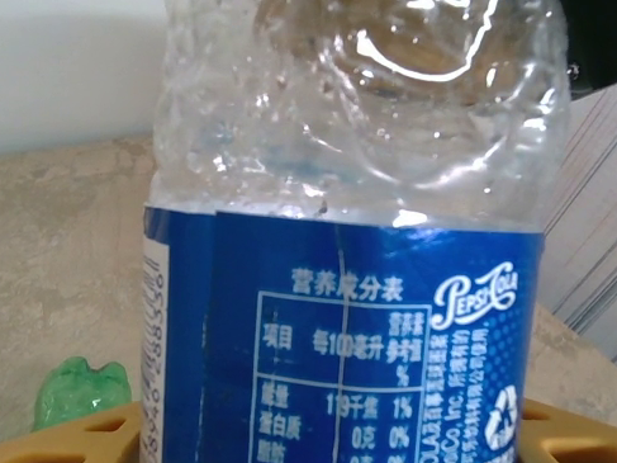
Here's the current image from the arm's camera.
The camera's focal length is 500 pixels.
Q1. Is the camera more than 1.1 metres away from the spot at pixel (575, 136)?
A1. no

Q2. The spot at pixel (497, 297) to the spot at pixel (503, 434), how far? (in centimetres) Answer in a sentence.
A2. As the crow flies, the spot at pixel (497, 297) to the spot at pixel (503, 434) is 1.8 centimetres.

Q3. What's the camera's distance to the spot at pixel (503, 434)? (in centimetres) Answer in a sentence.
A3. The distance between the lens and the spot at pixel (503, 434) is 6.0 centimetres.

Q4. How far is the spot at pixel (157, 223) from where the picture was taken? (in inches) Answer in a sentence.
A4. The spot at pixel (157, 223) appears at a camera distance of 2.4 inches.

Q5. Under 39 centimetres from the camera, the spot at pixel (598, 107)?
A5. no

